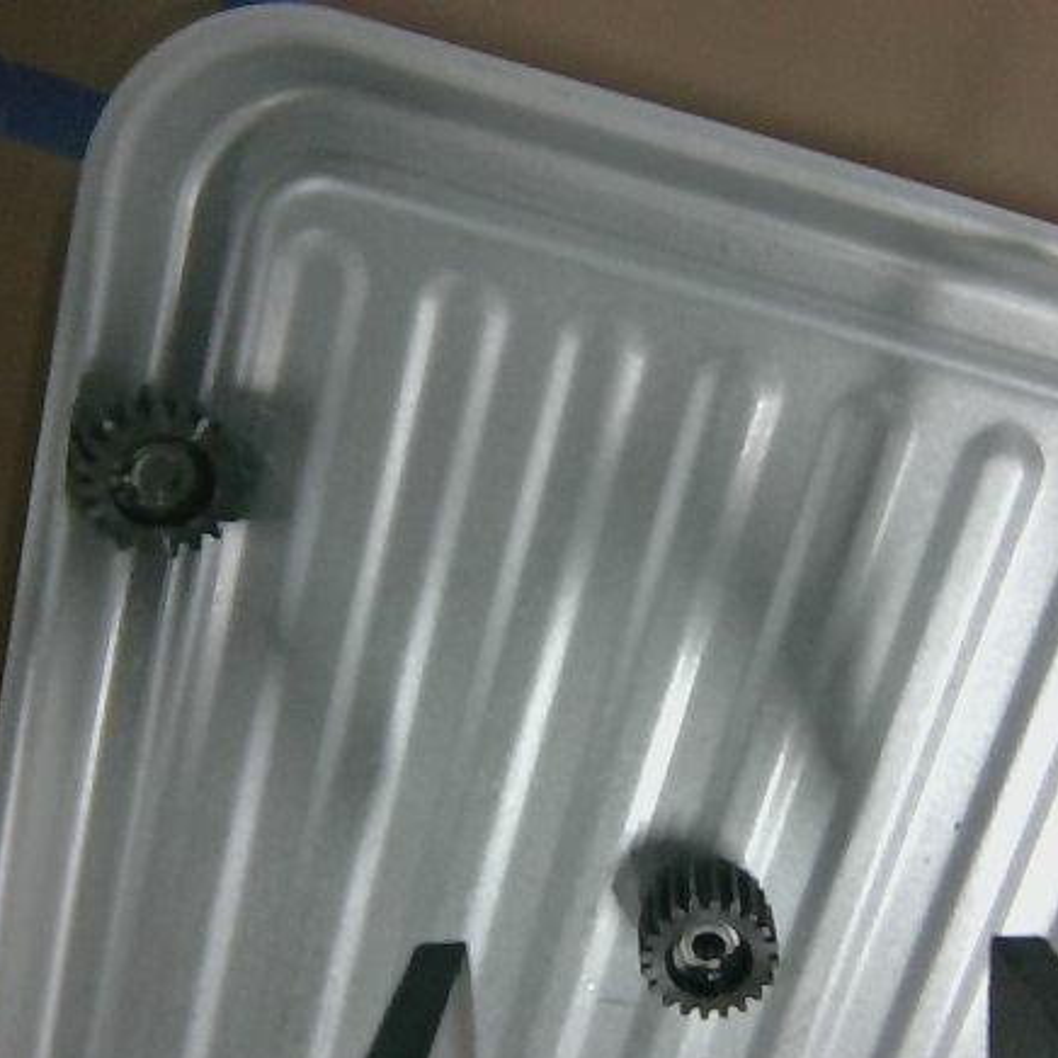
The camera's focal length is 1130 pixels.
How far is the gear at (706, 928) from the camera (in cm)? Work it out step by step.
Real size: about 2.3 cm
Endpoints: (700, 862), (715, 1012)
Size in pixels = sqrt((715 - 700)^2 + (1012 - 862)^2) = 151 px
Distance from the camera = focal length * real size / size in pixels = 1130 * 2.3 / 151 = 17.2 cm
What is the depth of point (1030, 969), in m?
0.14
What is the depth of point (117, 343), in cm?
15.3
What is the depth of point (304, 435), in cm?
16.5
